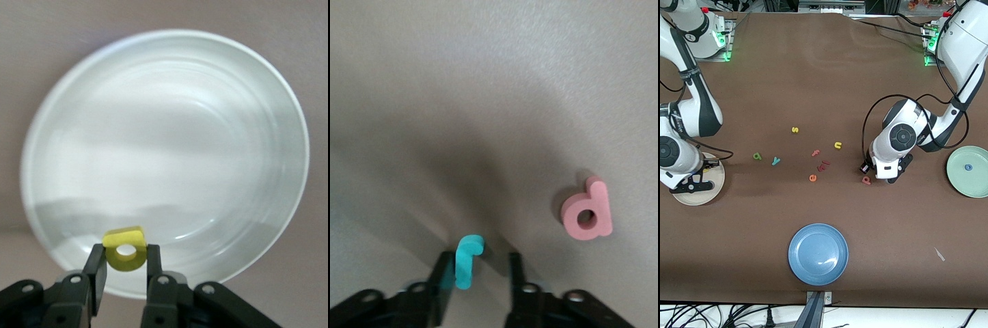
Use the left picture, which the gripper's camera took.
[INFO] the spot at (196, 301) depth value (inches): 4.3
[INFO] far object the plate at pixel (164, 136) vs the spot at (238, 54): plate at pixel (164, 136)
[INFO] the spot at (278, 317) minus the spot at (0, 180) depth (inches): 4.1
[INFO] deeper object, the spot at (35, 261) vs the spot at (81, 301): spot at (35, 261)
[INFO] lens-to-spot at (37, 151) distance (inches): 6.3
